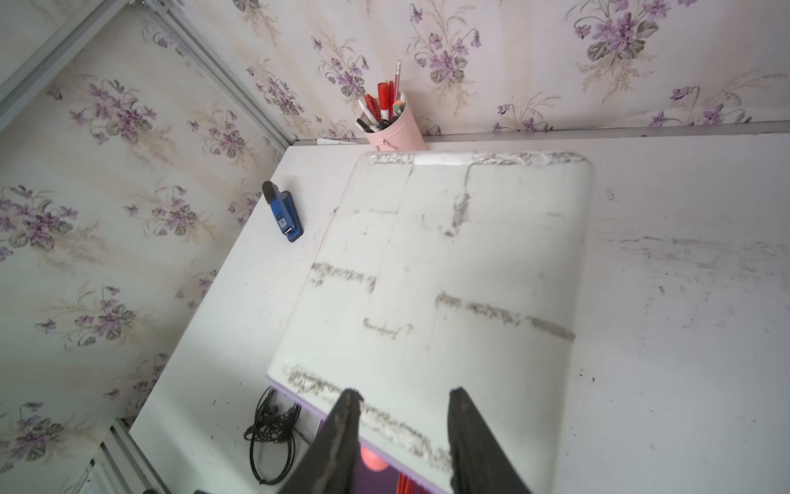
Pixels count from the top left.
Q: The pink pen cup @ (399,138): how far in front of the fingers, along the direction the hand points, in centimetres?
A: 43.5 cm
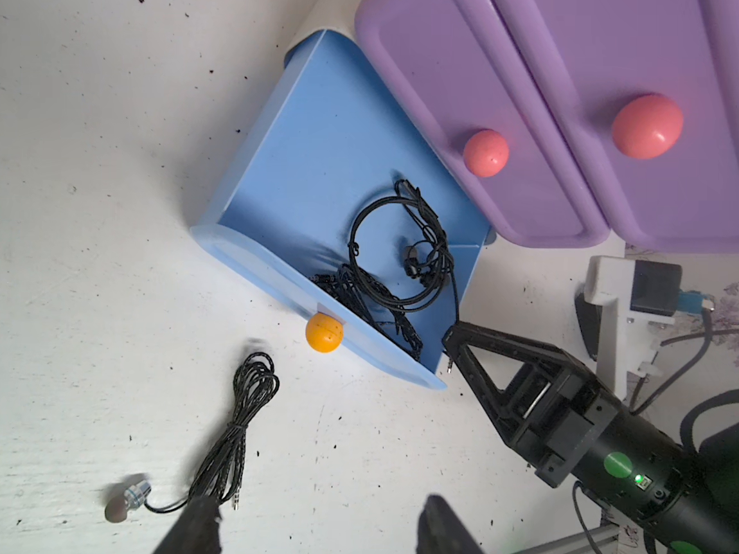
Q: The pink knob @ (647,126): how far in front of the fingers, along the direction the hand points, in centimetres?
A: 11.0 cm
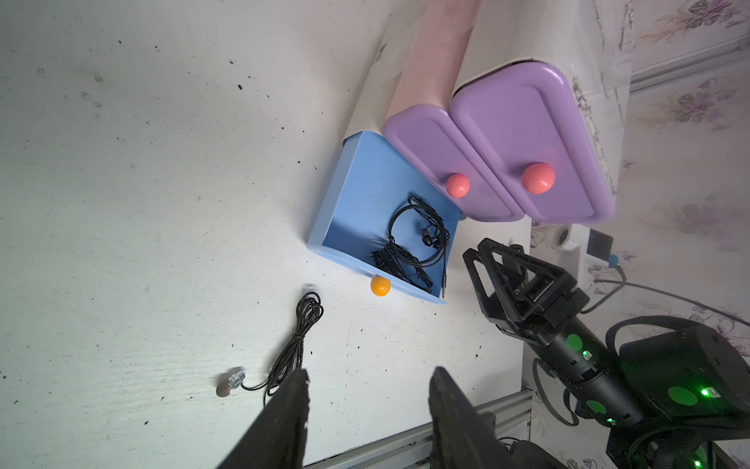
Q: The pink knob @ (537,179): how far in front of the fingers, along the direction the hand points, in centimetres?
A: 14.6 cm
